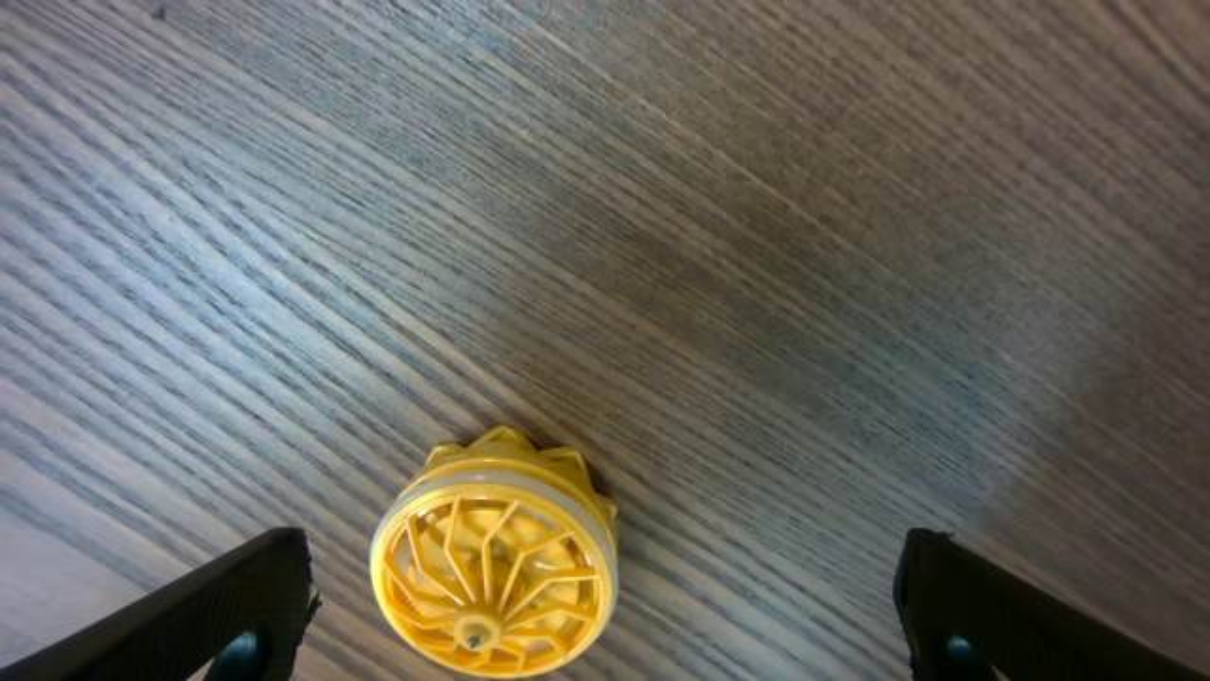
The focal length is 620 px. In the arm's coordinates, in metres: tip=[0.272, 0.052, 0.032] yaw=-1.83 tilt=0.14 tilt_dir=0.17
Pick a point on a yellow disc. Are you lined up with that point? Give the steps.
Yellow disc: pixel (494, 549)
Going straight down, the gripper lands at: (614, 429)
Error right in the picture ~ -0.023 m
Error up in the picture ~ -0.015 m
Picture right, in the arm's axes = (cos(yaw), sin(yaw)) = (cos(-1.83), sin(-1.83)) = (-0.256, -0.967)
Picture up, in the arm's axes = (-sin(yaw), cos(yaw)) = (0.967, -0.256)
Move = error right * picture right + error up * picture up = -0.023 * (-0.256, -0.967) + (-0.015) * (0.967, -0.256) = (-0.009, 0.026) m
Goal = tip + move = (0.272, 0.052) + (-0.009, 0.026) = (0.263, 0.078) m
Distance to move = sqrt((-0.009)**2 + 0.026**2) = 0.028 m
Lined up (within 0.02 m)? 0.028 >= 0.02, so no
